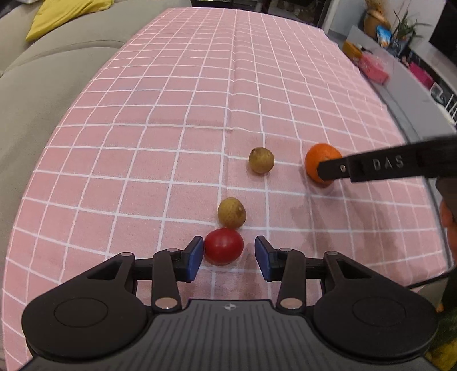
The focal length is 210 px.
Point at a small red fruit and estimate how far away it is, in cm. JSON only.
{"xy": [224, 244], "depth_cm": 15.5}
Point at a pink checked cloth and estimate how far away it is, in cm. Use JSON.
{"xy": [135, 171], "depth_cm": 20.2}
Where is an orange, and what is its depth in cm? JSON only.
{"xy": [321, 152], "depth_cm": 20.1}
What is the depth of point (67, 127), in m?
0.223
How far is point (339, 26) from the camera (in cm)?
182.8
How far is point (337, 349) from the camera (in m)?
0.037
